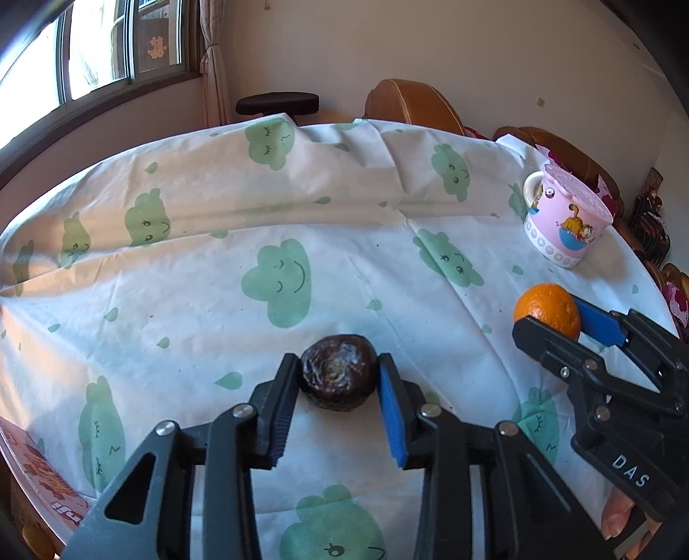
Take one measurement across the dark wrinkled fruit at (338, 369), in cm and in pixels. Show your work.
True span ~ 3.4 cm
Edge pixels: (338, 334), (338, 410)
Apparent span = 410 - 334 = 76 px
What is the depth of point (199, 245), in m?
0.173
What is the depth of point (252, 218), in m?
0.192
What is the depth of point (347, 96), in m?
1.716
